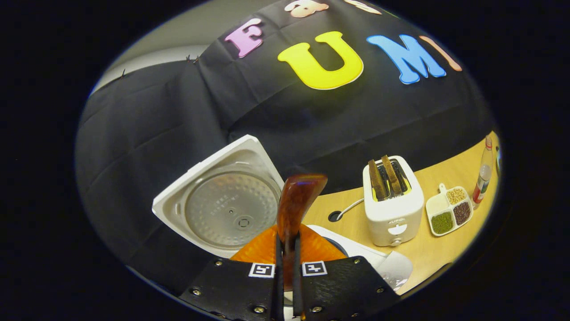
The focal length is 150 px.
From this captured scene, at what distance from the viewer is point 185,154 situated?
2.378ft

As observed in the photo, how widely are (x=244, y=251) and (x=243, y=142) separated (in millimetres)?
173

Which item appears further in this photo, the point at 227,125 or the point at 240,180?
the point at 227,125

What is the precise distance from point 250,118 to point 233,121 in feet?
0.315

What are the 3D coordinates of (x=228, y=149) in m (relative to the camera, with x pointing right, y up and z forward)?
(-0.089, 0.023, 0.207)

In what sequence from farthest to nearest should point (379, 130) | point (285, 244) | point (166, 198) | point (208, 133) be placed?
point (208, 133) → point (379, 130) → point (166, 198) → point (285, 244)

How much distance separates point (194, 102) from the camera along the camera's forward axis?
2.095 ft

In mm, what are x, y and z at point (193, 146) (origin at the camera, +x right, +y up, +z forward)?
(-563, 115, 731)

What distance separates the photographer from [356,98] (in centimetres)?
46.1

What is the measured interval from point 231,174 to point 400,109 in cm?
63.0

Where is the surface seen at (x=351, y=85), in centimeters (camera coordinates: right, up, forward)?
(25.8, 34.6, 44.3)

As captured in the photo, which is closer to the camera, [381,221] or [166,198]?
[166,198]

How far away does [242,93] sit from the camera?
58.0cm

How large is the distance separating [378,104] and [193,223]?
691mm

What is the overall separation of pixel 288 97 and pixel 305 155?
29.8cm

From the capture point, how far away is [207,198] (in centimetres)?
19.8

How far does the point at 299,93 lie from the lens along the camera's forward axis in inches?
20.76

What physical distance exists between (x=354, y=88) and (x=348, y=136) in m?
0.228

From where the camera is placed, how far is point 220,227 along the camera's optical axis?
215mm

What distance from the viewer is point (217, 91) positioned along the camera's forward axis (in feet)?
1.972

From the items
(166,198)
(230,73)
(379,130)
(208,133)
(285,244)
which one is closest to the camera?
(285,244)

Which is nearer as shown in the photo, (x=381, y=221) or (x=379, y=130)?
(x=381, y=221)

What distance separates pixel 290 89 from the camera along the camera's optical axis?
52.7cm
